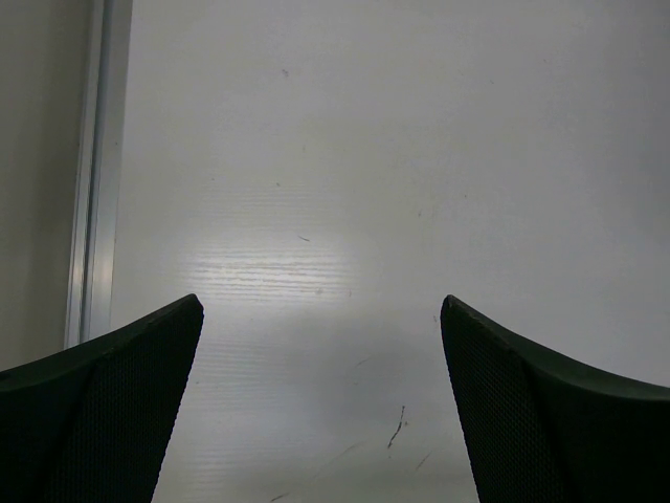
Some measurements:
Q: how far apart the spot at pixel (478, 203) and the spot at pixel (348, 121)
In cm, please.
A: Close to 15.3 cm.
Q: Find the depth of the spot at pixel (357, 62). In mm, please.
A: Maybe 416 mm.
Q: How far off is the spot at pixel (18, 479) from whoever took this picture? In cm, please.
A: That's 6.6 cm.
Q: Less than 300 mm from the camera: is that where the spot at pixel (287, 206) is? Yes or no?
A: no
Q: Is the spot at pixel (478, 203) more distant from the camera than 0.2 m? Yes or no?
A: yes
